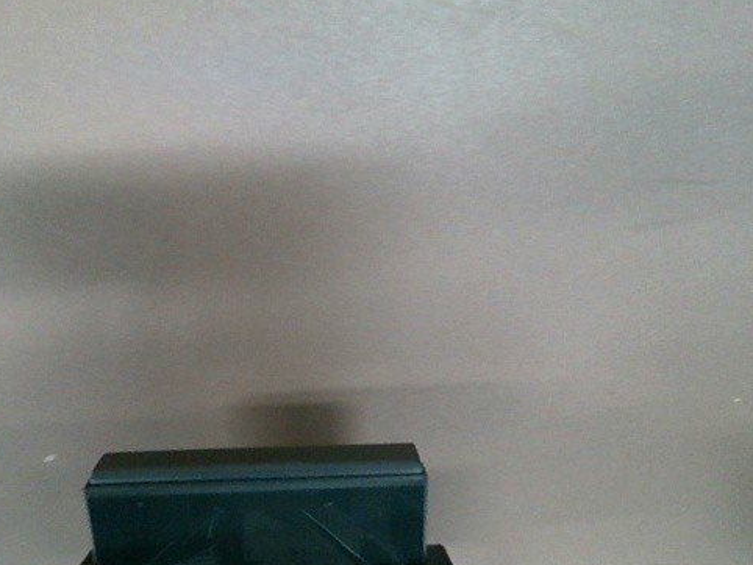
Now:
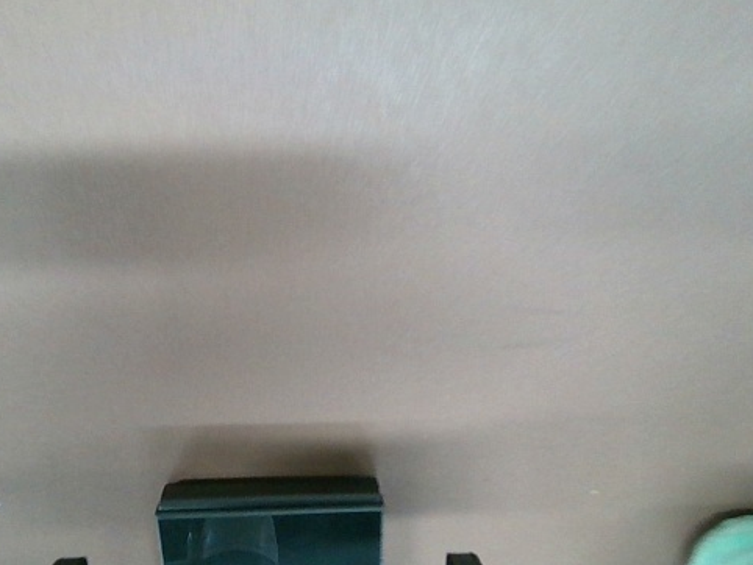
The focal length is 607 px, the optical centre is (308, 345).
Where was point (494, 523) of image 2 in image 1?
[621, 444]
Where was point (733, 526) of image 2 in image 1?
out of view
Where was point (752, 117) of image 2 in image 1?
out of view
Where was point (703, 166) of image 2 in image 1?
out of view
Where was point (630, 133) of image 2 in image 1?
out of view
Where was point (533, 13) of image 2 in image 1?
out of view
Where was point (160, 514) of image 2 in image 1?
moved
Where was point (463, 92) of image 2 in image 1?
out of view
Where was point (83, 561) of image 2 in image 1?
on the gripper
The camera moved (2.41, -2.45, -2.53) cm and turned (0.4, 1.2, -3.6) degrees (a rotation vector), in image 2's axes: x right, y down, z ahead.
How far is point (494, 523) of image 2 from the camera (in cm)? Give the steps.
Same point in image 1: (621, 444)
Lens distortion: small
Corrected for the turn = (621, 444) rotated by (-0.4, -1.2, 3.6) degrees = (599, 466)
Shift in x = 599 − 494 = 105 px
Pixels from centre = 599 − 308 = 291 px
Depth = (focal length × move right − pixels from centre × move ahead) / shift = (607 × 2.41 − 291 × (-2.53)) / 105 = (1462.87 − (-736.23)) / 105 = 2199.1 / 105 = 20.9 cm
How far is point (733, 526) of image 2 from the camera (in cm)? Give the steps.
Same point in image 1: out of view, so can't triangulate
Depth by eye ≈ 20.2 cm
